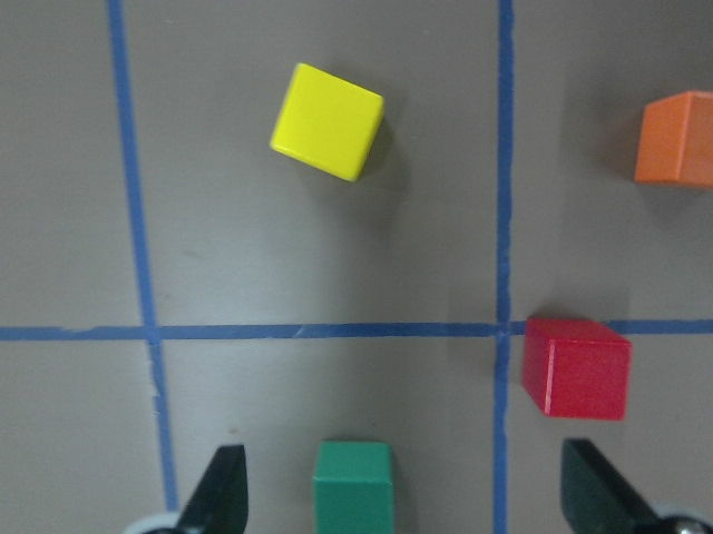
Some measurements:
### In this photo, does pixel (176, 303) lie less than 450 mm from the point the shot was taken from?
yes

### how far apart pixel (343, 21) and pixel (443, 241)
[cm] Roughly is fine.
15 cm

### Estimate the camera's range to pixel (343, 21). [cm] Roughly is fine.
32 cm

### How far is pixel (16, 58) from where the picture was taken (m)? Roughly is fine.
0.33 m

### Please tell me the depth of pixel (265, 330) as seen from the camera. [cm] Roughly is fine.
36 cm

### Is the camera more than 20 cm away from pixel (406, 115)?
yes

